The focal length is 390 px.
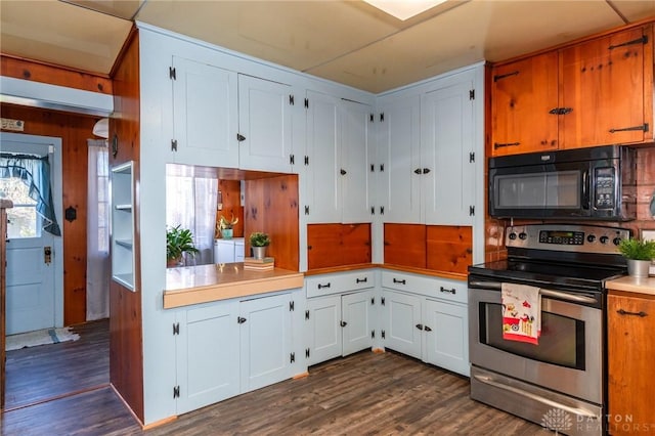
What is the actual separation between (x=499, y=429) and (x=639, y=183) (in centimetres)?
184

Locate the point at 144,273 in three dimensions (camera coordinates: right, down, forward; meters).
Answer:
(-1.12, 0.34, 2.41)

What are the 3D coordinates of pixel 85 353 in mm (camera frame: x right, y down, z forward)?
(-2321, 1300, 3762)

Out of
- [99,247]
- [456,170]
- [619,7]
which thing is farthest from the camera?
[99,247]

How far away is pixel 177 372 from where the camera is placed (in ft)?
8.25

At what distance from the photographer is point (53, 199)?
4578 mm

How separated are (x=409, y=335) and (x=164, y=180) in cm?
240

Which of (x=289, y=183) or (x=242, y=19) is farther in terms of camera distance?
(x=289, y=183)

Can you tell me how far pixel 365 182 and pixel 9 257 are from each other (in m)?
3.99

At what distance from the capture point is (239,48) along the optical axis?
8.99ft

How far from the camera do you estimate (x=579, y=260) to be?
9.14 ft

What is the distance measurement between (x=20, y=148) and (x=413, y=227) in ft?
14.3

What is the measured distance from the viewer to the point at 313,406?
8.78 feet

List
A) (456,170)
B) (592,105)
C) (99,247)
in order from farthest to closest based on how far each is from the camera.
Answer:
(99,247) → (456,170) → (592,105)

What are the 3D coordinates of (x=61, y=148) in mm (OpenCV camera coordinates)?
(-3149, -819, 4652)

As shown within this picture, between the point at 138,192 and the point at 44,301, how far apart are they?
3141 millimetres

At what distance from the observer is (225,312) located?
107 inches

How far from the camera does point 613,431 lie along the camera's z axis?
221cm

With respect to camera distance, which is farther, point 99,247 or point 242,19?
point 99,247

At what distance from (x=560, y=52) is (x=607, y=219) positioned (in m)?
1.18

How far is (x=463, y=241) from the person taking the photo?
3148mm

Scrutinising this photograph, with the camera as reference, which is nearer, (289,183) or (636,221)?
(636,221)

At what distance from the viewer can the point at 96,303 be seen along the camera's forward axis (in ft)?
16.0
